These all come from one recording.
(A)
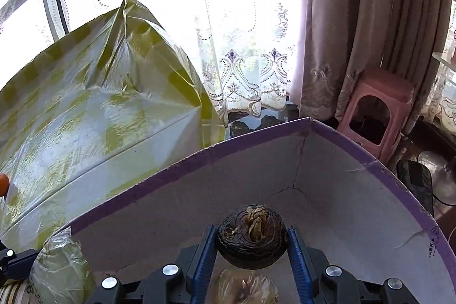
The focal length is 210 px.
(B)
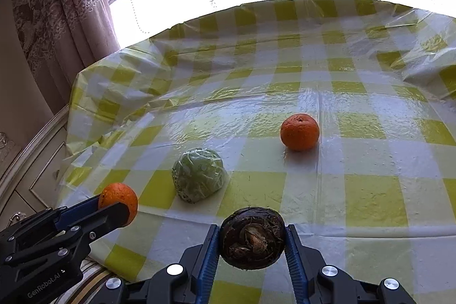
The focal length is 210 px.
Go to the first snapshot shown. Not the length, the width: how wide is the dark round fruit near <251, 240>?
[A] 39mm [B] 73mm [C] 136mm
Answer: [A]
